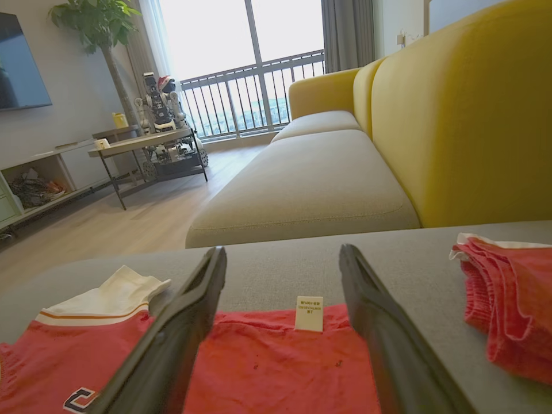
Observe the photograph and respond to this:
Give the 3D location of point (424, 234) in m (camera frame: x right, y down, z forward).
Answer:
(0.215, 0.041, 0.411)

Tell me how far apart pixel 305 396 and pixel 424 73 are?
2.053 feet

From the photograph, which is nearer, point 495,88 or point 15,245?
point 495,88

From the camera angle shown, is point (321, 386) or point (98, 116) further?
point (98, 116)

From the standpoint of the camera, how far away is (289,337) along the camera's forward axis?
0.262 metres

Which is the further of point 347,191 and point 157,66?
point 157,66

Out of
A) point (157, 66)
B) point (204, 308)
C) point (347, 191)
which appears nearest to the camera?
point (204, 308)

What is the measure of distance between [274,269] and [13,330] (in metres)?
0.366

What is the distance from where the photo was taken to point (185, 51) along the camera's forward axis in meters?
3.823

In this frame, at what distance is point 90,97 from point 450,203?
3.626 metres

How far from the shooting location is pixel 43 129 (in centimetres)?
256.6

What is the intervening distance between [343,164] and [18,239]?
8.003 ft

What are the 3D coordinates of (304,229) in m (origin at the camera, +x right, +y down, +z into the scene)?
(0.065, 0.052, 0.645)

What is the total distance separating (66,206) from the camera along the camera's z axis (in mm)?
2688

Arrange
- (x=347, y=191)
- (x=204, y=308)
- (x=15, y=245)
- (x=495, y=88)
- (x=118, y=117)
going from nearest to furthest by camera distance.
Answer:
(x=204, y=308) → (x=495, y=88) → (x=347, y=191) → (x=15, y=245) → (x=118, y=117)

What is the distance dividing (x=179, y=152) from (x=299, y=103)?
137.5 cm

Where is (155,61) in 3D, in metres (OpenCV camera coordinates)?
(-1.555, -1.878, 3.673)

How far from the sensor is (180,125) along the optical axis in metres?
2.914

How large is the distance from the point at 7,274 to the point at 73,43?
2545 millimetres

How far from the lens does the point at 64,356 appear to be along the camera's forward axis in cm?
29.6

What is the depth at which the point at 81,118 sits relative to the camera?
115.71 inches

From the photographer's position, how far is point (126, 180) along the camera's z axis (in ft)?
9.985

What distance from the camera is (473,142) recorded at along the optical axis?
0.481 meters
